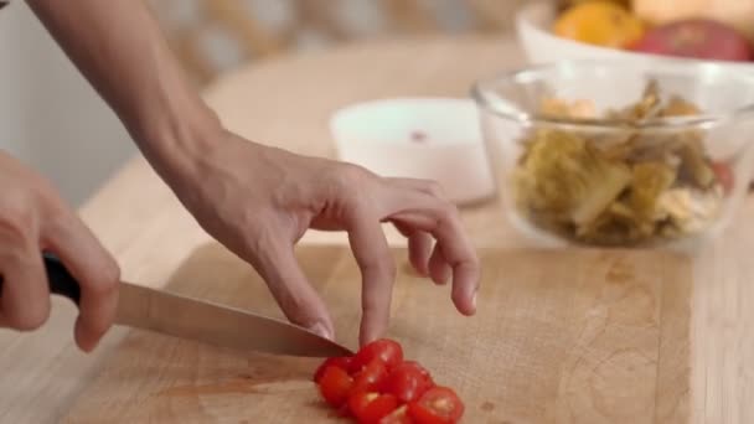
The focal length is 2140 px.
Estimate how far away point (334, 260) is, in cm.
137.4
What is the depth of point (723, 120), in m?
1.378
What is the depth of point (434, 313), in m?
1.285
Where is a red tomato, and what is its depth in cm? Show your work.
Pixel: (380, 353)
Edge pixels: (354, 360), (402, 350)
Span in pixels = sqrt((402 - 354)**2 + (360 - 350)**2) = 49 px
Real span ~ 2.7 cm
Depth = focal length * real span / span in pixels = 2140 * 2.7 / 49 = 117.9 cm
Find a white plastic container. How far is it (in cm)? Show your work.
Pixel: (418, 143)
Edge pixels: (331, 119), (489, 163)
Span in pixels = sqrt((489 - 331)**2 + (163 - 119)**2) = 164 px
Real span ~ 11.5 cm
Depth = focal length * real span / span in pixels = 2140 * 11.5 / 164 = 150.1 cm
